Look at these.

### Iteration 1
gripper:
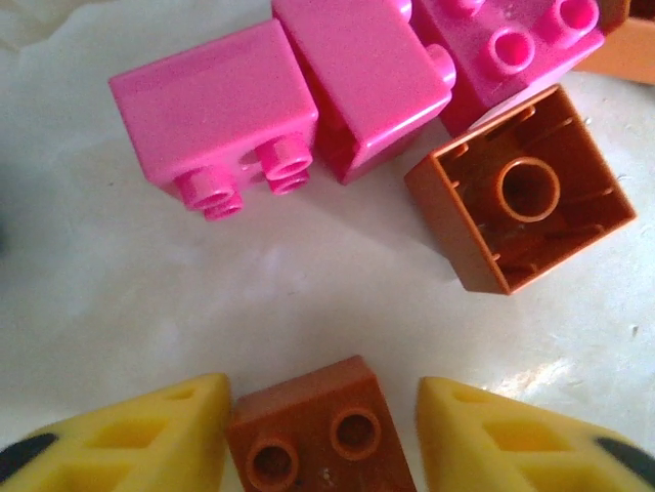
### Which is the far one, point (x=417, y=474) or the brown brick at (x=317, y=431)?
point (x=417, y=474)

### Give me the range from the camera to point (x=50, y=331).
3.7 inches


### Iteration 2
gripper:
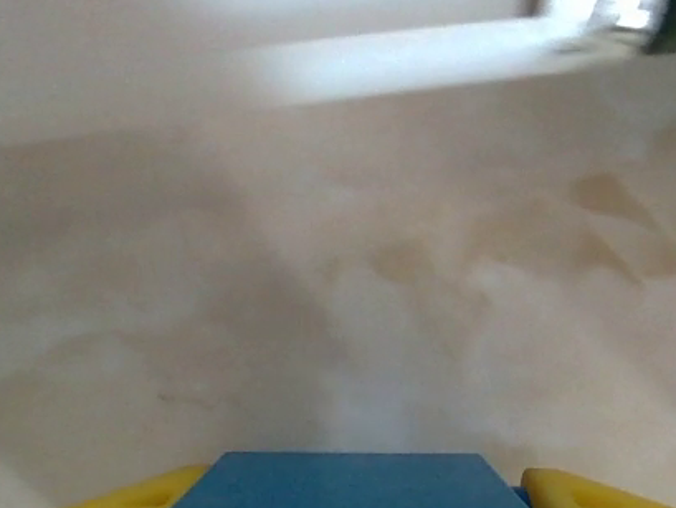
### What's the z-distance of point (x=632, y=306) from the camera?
4.2 inches


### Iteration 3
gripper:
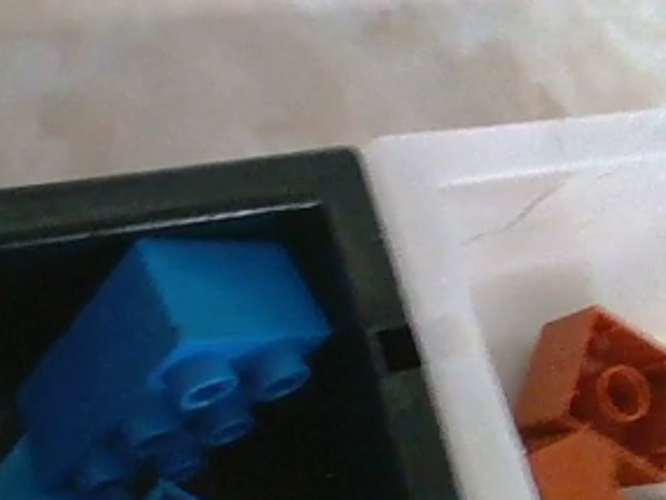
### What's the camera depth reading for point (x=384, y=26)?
10.8 inches


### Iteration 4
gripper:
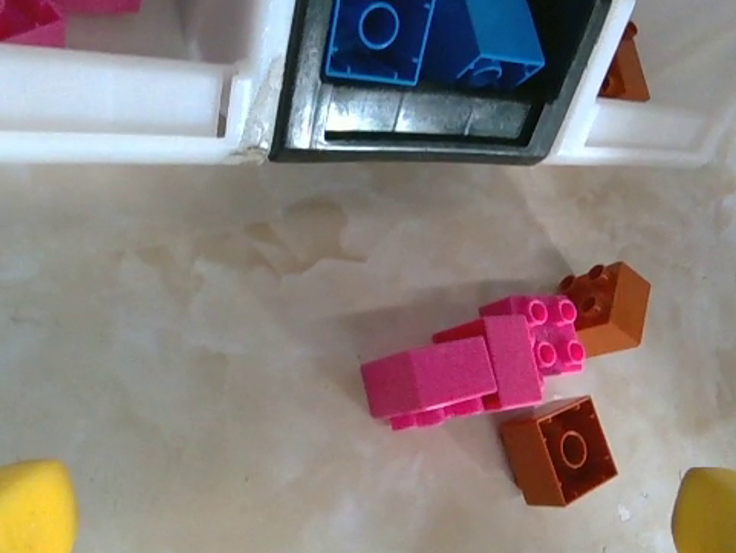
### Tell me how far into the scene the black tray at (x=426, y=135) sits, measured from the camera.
8.3 inches

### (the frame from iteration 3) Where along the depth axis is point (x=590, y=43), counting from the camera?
12.0 inches


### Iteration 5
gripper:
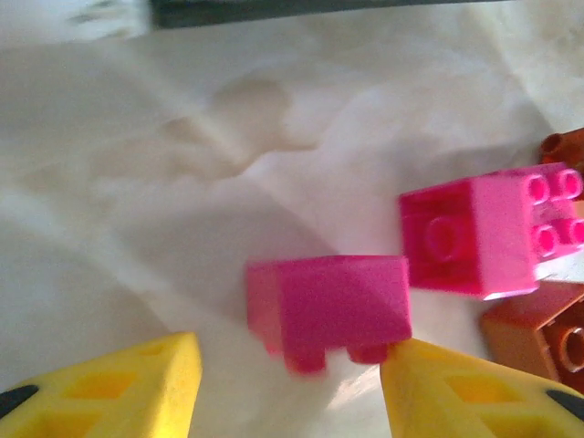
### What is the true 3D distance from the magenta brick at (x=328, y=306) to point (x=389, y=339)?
0.6 inches

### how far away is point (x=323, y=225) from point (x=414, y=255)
1.3 inches

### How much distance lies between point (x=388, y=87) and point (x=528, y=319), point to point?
3.4 inches


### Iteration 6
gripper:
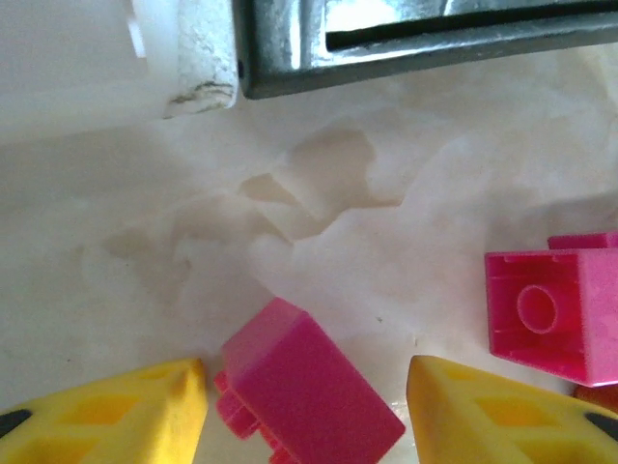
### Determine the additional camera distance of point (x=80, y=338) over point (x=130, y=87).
1.0 inches

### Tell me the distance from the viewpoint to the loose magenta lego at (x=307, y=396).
2.8 inches

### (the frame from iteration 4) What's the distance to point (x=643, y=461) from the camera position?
10.5 inches

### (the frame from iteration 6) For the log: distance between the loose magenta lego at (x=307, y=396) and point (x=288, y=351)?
0.4 inches

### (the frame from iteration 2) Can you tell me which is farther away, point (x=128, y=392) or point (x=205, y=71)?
point (x=128, y=392)

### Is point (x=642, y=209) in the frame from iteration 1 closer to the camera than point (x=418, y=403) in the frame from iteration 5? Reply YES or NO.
NO

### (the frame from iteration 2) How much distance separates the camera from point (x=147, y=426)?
4.0 inches

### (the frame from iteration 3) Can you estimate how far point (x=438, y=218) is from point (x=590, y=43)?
6.7 inches

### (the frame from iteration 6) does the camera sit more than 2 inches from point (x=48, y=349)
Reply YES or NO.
YES

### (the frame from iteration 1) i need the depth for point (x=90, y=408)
3.7 inches

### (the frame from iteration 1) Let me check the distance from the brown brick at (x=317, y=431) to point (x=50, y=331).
2.7 inches

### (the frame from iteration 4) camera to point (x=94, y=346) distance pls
6.8 inches

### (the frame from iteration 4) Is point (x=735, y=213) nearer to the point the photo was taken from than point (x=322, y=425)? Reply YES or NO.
NO

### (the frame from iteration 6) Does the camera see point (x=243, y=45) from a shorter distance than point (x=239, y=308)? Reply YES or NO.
YES

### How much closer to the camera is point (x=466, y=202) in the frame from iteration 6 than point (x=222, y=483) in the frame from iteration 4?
2.4 inches

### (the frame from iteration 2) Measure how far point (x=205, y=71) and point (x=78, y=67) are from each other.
0.5 inches

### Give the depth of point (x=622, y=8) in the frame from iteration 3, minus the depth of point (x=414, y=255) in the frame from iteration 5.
7.9 inches

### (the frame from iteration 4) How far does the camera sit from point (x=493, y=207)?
10.5 inches

